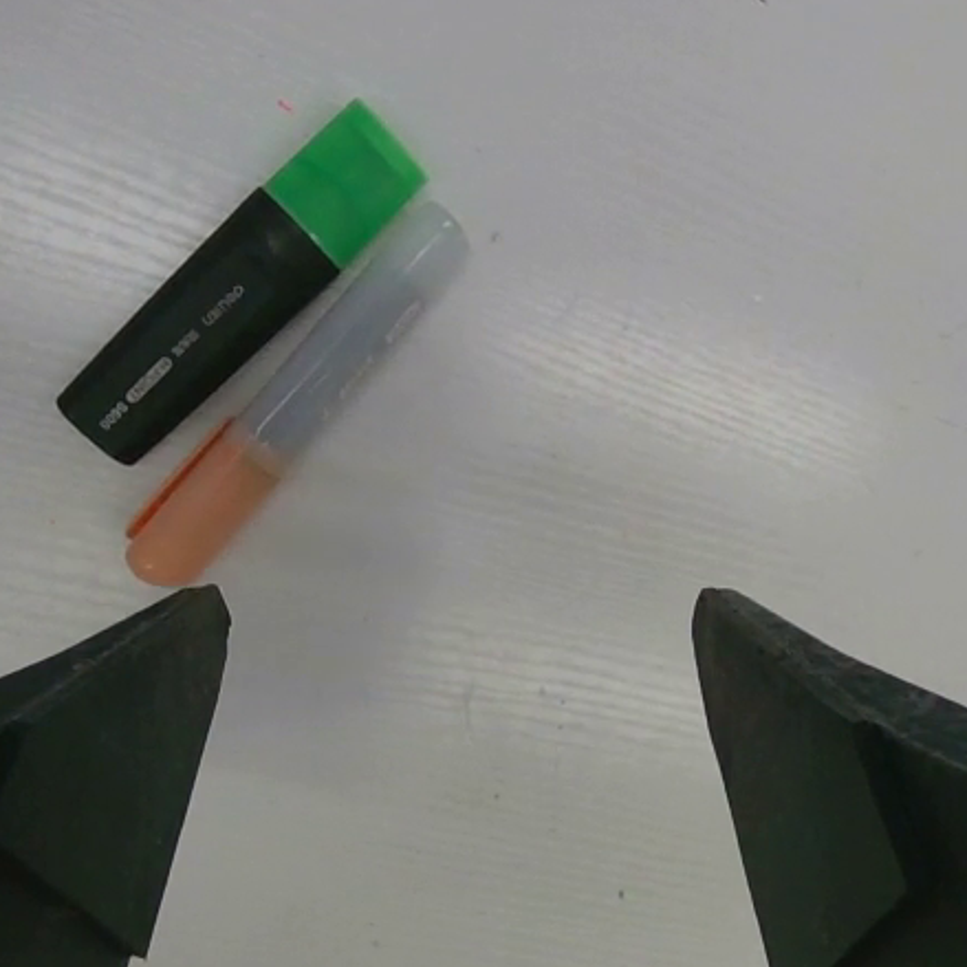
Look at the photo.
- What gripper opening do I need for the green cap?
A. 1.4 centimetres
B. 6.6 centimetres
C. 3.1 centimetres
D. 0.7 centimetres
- C. 3.1 centimetres
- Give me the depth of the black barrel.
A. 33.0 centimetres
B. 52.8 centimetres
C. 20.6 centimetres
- C. 20.6 centimetres
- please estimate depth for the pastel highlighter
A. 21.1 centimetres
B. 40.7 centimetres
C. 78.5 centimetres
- A. 21.1 centimetres
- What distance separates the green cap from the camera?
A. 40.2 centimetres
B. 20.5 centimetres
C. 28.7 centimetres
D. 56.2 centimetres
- B. 20.5 centimetres
